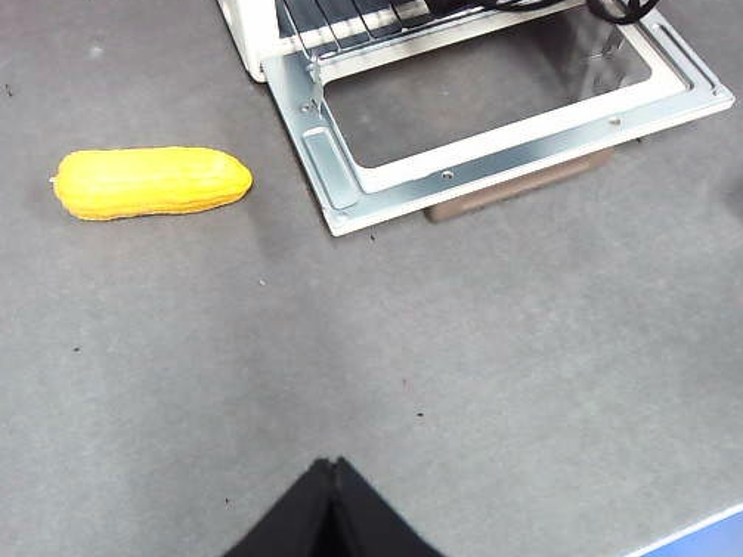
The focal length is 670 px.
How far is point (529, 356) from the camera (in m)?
0.440
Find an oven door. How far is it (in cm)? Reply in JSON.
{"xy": [349, 183], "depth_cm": 43.9}
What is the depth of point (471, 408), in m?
0.428
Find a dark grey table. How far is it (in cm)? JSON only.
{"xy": [144, 374], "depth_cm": 44.5}
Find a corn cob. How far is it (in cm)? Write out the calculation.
Location: (152, 183)
Opposite edges: (52, 187), (253, 179)
Size in pixels = sqrt((253 - 52)**2 + (187 - 179)**2) = 201 px
True size ~ 13.9 cm
Depth = focal length * true size / size in pixels = 670 * 13.9 / 201 = 46.3 cm
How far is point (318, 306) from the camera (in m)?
0.460
